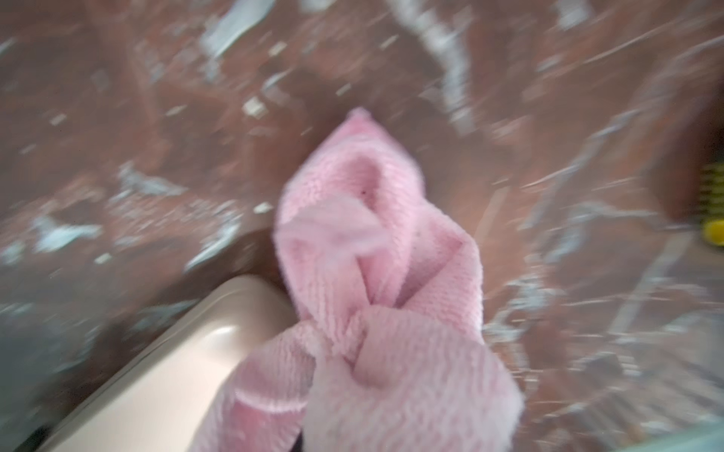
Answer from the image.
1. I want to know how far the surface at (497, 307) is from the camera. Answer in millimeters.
161
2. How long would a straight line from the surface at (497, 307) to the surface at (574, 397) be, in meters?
0.129
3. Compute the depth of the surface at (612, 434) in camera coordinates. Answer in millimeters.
236
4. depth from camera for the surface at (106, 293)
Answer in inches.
4.8
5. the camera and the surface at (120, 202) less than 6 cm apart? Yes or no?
No.
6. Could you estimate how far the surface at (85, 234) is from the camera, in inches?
4.4
